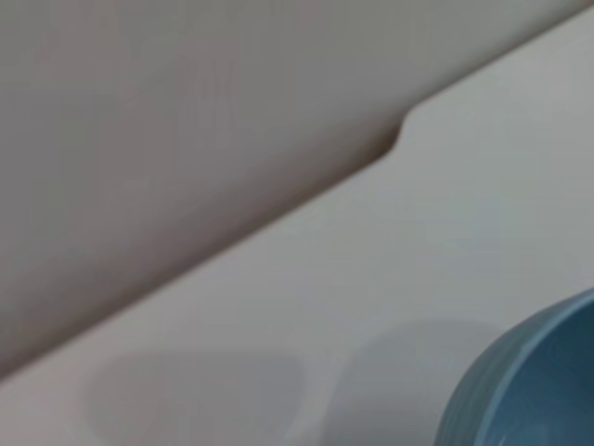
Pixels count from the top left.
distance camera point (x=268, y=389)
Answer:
11.1 in
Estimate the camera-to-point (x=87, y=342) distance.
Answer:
11.6 in
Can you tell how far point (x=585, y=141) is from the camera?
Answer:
16.0 in
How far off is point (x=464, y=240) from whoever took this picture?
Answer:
13.6 in
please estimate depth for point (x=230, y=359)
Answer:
11.5 in
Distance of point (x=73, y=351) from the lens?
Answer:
11.4 in
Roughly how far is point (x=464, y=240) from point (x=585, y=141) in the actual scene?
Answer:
5.4 in
